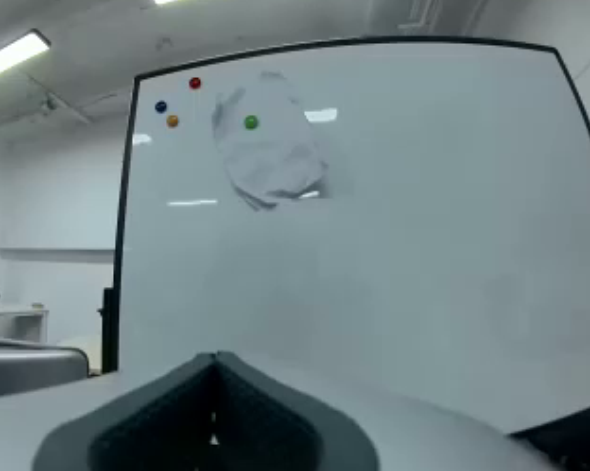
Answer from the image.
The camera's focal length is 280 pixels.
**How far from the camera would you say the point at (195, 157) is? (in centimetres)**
around 61 cm

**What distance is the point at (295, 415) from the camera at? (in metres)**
around 0.07 m

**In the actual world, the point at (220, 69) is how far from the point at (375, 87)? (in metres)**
around 0.39 m

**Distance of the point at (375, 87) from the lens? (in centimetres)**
around 63 cm

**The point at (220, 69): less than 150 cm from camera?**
yes

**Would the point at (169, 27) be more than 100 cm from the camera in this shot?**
yes

